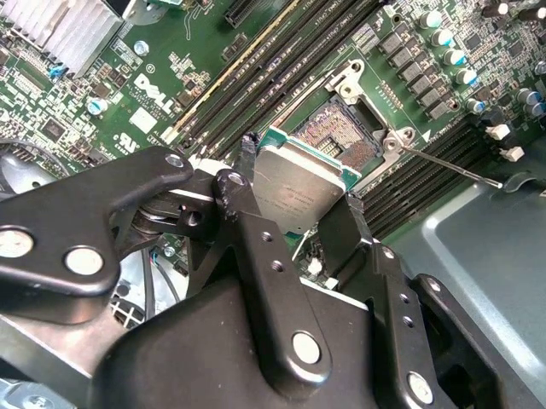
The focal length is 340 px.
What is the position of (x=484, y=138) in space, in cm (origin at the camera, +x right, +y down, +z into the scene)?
(13.5, -4.1, 21.3)

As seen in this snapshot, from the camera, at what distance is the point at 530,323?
15.9 cm

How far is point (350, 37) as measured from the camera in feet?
0.617

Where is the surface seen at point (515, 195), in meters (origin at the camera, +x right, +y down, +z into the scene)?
(0.155, -0.005, 0.212)

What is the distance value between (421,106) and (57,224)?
0.207 m

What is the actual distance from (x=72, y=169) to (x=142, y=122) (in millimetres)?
61

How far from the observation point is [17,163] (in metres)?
0.233

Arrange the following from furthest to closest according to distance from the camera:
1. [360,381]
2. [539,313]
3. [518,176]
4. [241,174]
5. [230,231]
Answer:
[518,176] → [539,313] → [241,174] → [230,231] → [360,381]

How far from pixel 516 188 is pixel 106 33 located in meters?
0.255

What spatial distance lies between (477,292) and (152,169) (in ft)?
0.602

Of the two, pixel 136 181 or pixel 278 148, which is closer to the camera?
pixel 136 181

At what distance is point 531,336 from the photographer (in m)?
0.155

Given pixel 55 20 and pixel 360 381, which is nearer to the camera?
pixel 360 381

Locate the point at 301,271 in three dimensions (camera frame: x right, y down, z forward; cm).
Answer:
(2.3, 5.5, 26.8)

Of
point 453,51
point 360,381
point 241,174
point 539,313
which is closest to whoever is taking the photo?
point 360,381

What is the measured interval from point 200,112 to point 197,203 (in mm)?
113

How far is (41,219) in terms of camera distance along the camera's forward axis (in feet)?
0.214

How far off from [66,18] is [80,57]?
0.019 m

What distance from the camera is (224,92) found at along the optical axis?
0.656ft

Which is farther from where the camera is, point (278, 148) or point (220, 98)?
point (220, 98)

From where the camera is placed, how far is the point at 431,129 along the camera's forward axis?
0.708 feet

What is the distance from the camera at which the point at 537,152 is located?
0.712ft

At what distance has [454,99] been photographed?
207 millimetres
